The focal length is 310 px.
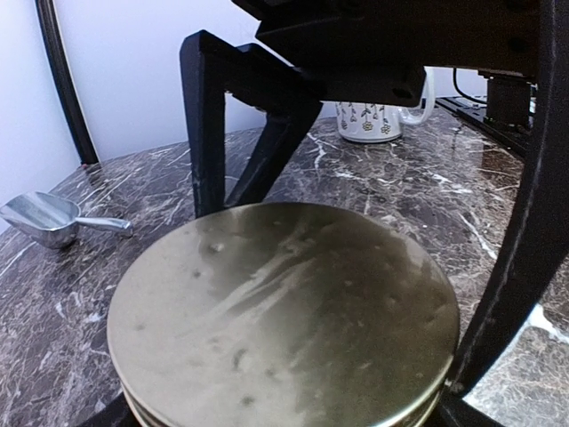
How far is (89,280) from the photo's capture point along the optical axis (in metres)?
0.209

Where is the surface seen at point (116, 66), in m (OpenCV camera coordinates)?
(-0.331, -0.304, 0.516)

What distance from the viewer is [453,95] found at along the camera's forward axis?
19.62 inches

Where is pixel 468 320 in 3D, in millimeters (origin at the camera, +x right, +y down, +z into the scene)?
(95, 53, 126)

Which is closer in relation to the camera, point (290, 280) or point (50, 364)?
point (290, 280)

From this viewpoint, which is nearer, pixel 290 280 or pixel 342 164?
pixel 290 280

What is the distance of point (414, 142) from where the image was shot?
0.327m

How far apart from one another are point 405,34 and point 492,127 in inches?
13.33

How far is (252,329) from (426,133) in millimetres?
368

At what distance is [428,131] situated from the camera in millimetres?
351

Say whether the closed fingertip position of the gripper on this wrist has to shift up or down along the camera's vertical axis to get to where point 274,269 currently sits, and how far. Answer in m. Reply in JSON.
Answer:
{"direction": "up", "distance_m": 0.040}

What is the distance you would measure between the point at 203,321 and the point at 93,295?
0.596 ft

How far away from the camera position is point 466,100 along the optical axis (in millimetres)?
451

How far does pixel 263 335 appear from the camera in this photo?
59 millimetres

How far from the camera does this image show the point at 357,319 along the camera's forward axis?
2.41 inches

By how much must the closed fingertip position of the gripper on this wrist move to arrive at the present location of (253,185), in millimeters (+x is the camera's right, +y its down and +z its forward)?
(-12, -66, 30)

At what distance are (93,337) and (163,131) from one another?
0.509 meters

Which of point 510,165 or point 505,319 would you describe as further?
point 510,165

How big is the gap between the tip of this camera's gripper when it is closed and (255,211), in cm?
5.6

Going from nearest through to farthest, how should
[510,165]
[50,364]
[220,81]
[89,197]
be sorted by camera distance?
[220,81]
[50,364]
[510,165]
[89,197]

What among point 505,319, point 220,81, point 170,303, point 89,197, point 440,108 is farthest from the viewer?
point 440,108

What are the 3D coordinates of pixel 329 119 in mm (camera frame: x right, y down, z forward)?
(81, -148, 458)

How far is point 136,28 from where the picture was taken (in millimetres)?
475

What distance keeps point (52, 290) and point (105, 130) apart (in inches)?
19.76

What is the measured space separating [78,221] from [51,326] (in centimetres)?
11.7

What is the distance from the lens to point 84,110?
56.9 centimetres

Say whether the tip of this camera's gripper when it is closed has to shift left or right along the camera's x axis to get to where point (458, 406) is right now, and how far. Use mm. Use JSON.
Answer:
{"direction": "right", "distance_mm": 42}
